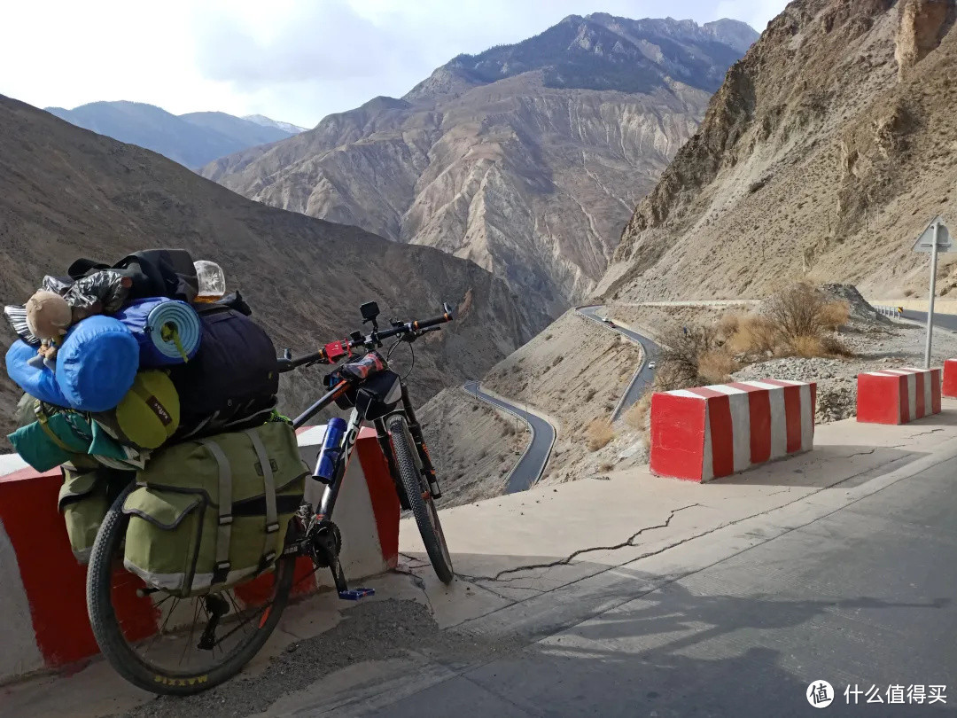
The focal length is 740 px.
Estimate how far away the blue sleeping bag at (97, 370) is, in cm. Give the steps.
Endpoints: (97, 315), (97, 412)
Actual span ≈ 32.8 cm
Apparent span = 412 - 315 = 97 px
Depth = focal length · actual span / apparent span = 740 · 32.8 / 97 = 250.2 cm
